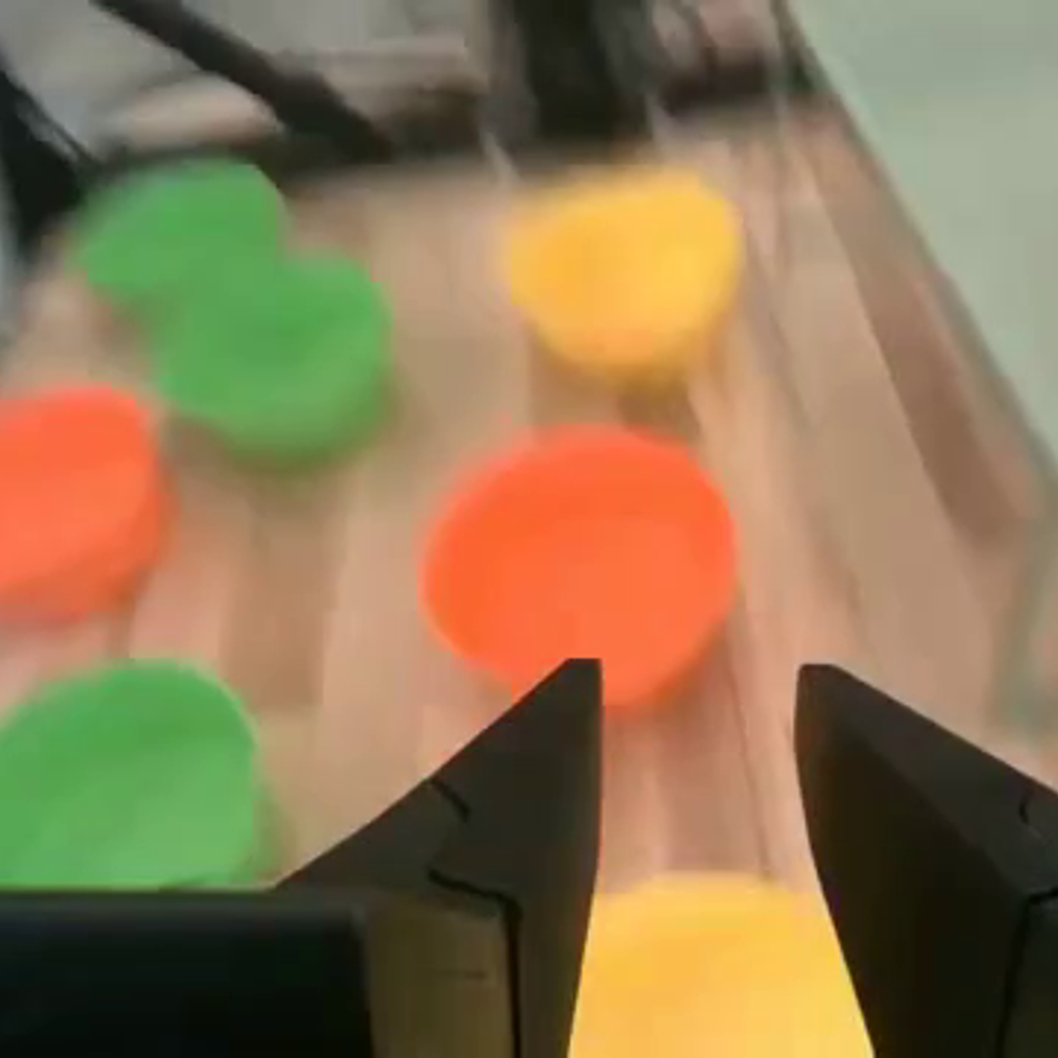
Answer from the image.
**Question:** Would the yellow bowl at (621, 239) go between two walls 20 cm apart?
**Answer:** Yes

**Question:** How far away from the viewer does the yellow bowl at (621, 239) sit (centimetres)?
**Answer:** Approximately 51.6 cm

